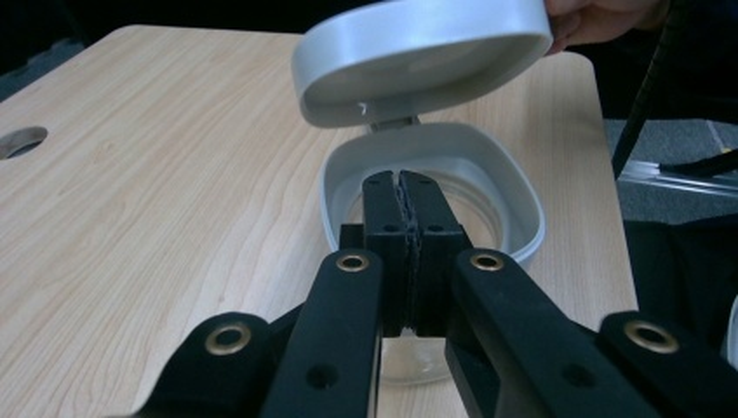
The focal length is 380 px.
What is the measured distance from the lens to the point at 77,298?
0.239 metres

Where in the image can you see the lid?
(418,53)

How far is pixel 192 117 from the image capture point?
0.365m

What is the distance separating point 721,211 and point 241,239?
1.260m

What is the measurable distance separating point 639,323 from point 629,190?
4.040 feet

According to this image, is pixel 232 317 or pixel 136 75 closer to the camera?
pixel 232 317

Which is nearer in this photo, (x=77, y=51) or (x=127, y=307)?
(x=127, y=307)

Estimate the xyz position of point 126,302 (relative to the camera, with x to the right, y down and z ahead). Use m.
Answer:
(-0.153, 0.058, 0.235)

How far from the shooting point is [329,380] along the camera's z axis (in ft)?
0.175

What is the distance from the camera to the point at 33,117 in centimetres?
38.2

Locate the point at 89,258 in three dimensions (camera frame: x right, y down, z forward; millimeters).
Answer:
(-194, 34, 260)

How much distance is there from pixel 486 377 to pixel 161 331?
21.0cm

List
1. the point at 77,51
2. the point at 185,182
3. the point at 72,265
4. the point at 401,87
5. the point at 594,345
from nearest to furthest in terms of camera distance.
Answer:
1. the point at 594,345
2. the point at 401,87
3. the point at 72,265
4. the point at 185,182
5. the point at 77,51

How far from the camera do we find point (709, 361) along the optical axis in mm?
55

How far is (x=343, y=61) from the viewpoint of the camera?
0.424 feet

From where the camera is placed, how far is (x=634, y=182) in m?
1.086

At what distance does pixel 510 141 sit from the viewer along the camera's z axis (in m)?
0.314

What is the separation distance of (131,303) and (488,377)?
237mm
